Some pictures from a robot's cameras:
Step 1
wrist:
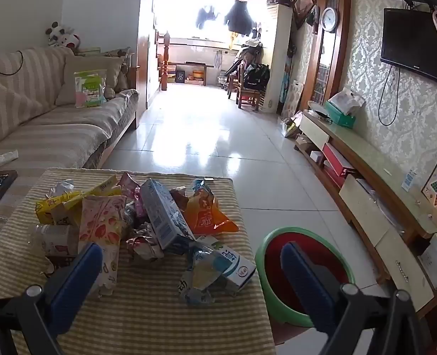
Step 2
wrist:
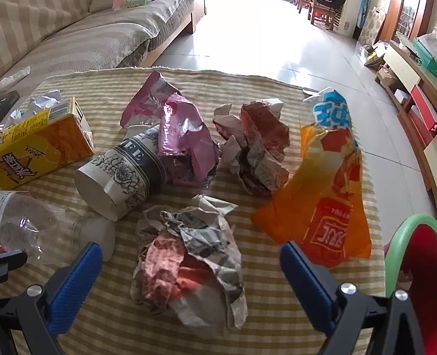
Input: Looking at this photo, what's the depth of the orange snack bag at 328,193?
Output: about 5.6 inches
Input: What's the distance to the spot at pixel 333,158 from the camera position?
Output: about 5.4 inches
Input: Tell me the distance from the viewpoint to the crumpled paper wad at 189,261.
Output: about 3.8 inches
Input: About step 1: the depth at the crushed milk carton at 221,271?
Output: about 11.8 inches
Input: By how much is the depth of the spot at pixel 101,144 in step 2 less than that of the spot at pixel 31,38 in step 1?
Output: 31.4 inches
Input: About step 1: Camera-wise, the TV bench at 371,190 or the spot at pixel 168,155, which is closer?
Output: the TV bench at 371,190
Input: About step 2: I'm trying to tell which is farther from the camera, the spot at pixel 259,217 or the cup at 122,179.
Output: the spot at pixel 259,217
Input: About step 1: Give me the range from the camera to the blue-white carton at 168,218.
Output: about 12.9 inches
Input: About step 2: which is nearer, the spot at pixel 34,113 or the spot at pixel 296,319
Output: the spot at pixel 296,319
